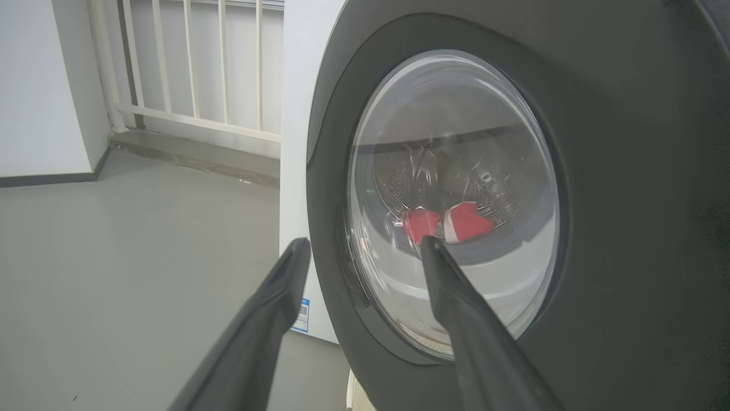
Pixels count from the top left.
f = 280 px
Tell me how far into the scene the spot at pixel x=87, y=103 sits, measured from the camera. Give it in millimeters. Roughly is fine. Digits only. 1171
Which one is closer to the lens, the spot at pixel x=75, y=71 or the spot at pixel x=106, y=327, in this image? spot at pixel x=106, y=327
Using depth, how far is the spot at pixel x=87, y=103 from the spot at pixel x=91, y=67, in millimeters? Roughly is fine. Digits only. 182
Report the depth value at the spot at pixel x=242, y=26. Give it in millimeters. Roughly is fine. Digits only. 1157
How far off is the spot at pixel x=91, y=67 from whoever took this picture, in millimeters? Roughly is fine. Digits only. 1195
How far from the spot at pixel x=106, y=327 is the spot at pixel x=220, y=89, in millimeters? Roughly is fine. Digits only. 1104
